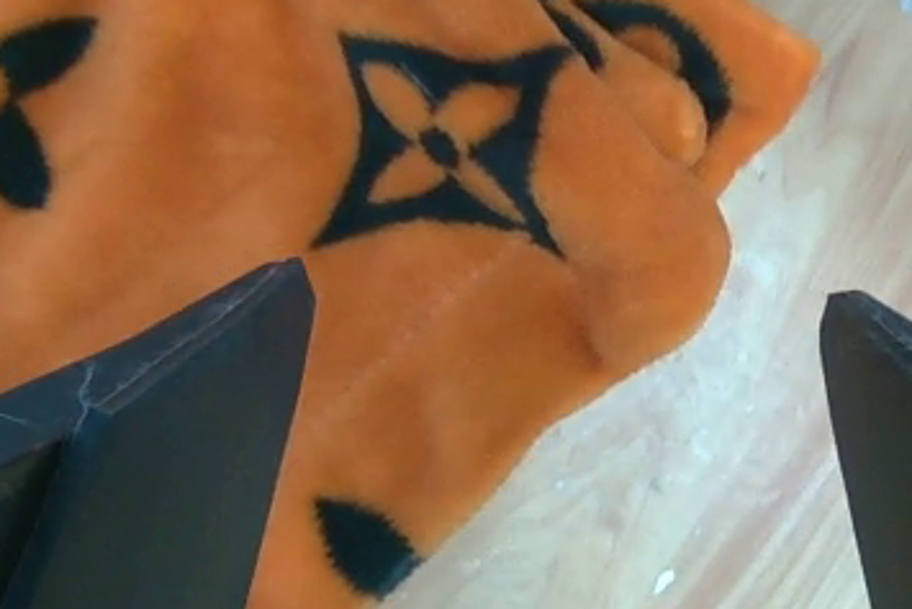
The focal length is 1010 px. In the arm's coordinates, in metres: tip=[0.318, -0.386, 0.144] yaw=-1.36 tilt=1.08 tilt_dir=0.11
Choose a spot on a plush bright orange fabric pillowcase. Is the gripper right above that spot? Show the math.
Plush bright orange fabric pillowcase: at (116, 219)
Spot straight below the gripper: (513, 319)
Error right in the picture ≈ -0.079 m
Error up in the picture ≈ 0.017 m
Picture right, in the arm's axes = (cos(yaw), sin(yaw)) = (cos(-1.36), sin(-1.36)) = (0.209, -0.978)
Picture up, in the arm's axes = (-sin(yaw), cos(yaw)) = (0.978, 0.209)
Move = error right * picture right + error up * picture up = -0.079 * (0.209, -0.978) + 0.017 * (0.978, 0.209) = (0.000, 0.081) m
Goal = tip + move = (0.318, -0.386) + (0.000, 0.081) = (0.318, -0.305) m
Length of the move = sqrt(0.000^2 + 0.081^2) = 0.081 m
Lined up (within 0.02 m)? 0.081 >= 0.02, so no
